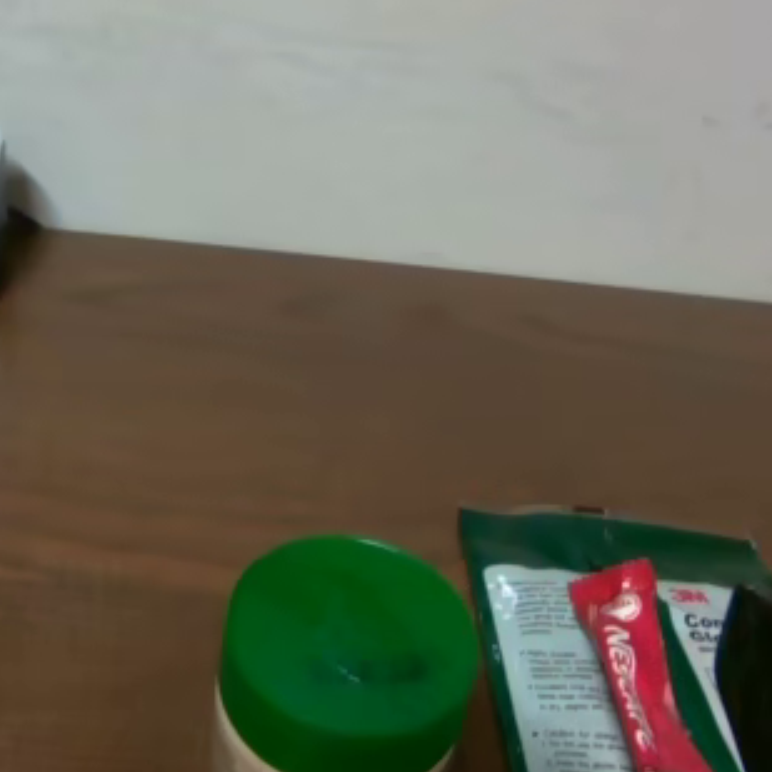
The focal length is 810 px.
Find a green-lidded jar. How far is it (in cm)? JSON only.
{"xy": [348, 665], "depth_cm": 19.8}
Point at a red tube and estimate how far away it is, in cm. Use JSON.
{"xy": [615, 595], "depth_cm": 30.3}
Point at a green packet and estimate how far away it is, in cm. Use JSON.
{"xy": [533, 548], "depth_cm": 35.6}
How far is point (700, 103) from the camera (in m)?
0.553
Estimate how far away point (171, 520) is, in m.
0.356
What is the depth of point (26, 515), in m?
0.350
